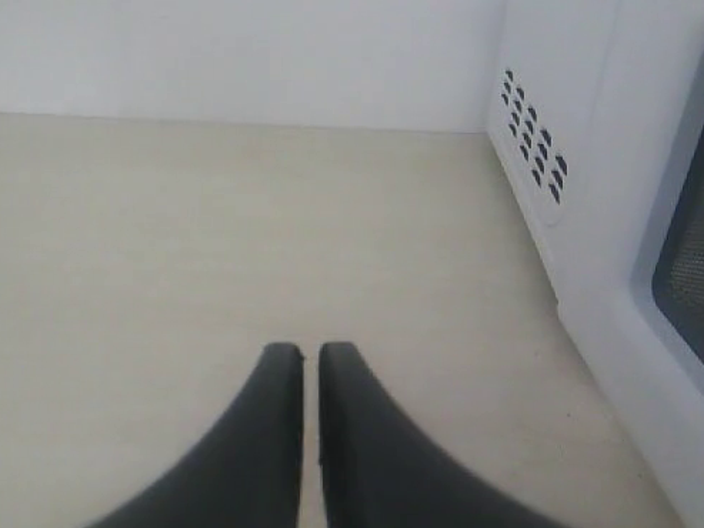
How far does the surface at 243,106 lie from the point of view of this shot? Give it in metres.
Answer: 0.632 metres
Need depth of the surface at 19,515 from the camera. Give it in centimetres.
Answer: 29.4 centimetres
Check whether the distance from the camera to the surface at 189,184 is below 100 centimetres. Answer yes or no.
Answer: yes
